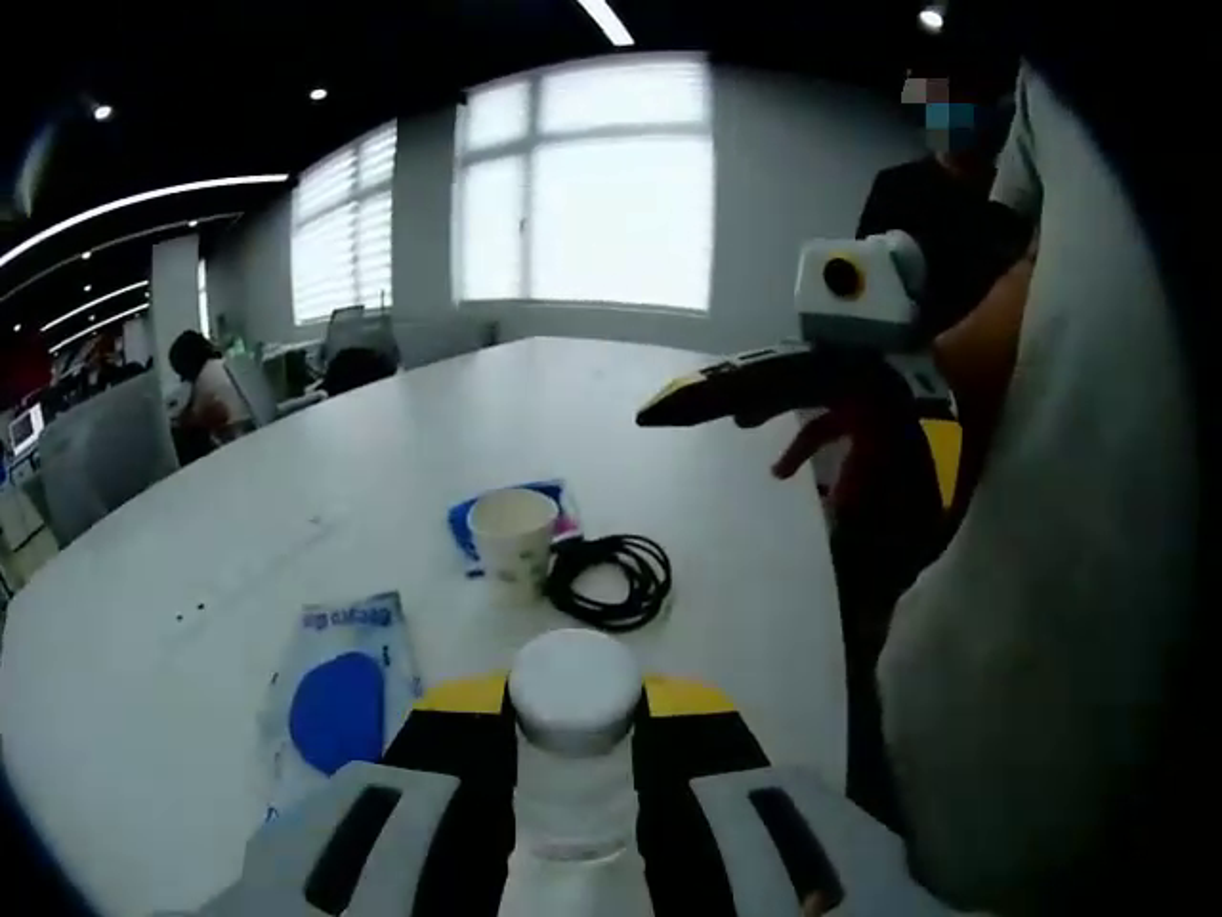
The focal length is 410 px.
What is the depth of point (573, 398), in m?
0.868
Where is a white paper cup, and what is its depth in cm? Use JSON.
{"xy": [510, 520], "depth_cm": 33.9}
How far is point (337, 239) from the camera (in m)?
2.832
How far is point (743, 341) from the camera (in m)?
1.955
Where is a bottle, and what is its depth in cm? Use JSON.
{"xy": [575, 679], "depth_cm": 8.5}
